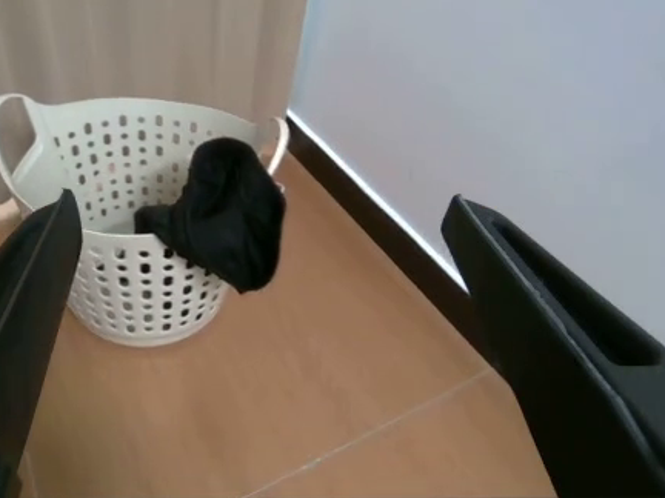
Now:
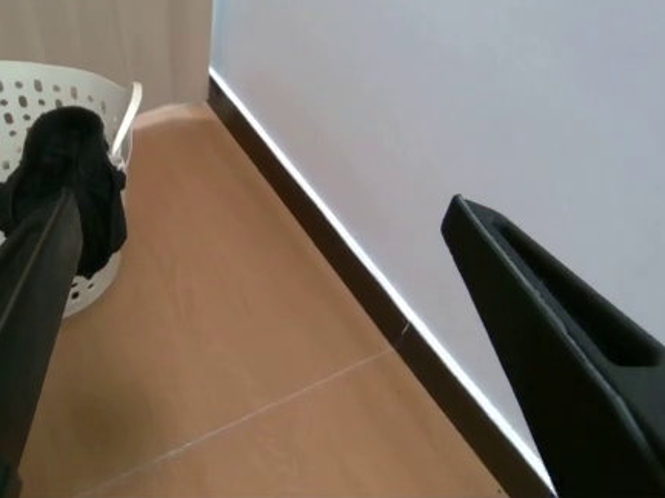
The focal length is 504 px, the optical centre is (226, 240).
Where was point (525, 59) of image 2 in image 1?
[656, 97]
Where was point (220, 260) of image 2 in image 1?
[317, 285]
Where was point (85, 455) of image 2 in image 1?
[220, 469]
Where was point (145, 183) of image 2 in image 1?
hidden
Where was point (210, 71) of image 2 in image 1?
[288, 113]
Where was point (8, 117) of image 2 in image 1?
[125, 150]
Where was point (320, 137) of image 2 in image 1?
[416, 170]
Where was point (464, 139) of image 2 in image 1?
[584, 168]
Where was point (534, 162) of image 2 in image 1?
[664, 187]
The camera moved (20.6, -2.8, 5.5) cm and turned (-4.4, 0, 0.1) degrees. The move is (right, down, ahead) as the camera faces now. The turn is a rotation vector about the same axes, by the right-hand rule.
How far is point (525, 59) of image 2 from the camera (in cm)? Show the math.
Match in image 1: (656, 97)
Lens distortion: too large to triangulate
Estimated depth ≈ 54.4 cm
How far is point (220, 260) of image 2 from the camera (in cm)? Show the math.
Match in image 1: (317, 285)
Lens distortion: small
With the camera's turn undone = (317, 285) rotated by (4.4, 0, -0.1) degrees = (317, 246)
Parallax in x = 317 − 220 = 97 px
Pixels from centre = 317 − 226 = 91 px
Depth = (focal length × move right − pixels from centre × move ahead) / parallax = (504 × 20.6 − 91 × 5.5) / 97 = (10382.4 − 500.5) / 97 = 9881.9 / 97 = 101.9 cm
